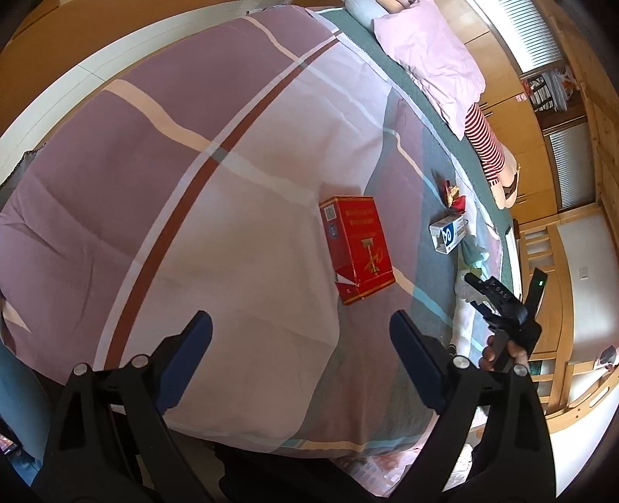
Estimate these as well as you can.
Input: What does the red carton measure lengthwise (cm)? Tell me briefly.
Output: Physically, the red carton is about 8.8 centimeters in length.
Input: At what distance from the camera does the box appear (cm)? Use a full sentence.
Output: In this image, the depth of the box is roughly 32.8 centimeters.
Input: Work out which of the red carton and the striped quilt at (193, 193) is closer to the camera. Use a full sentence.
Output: The red carton and the striped quilt differ in depth, and the closer of them is the striped quilt.
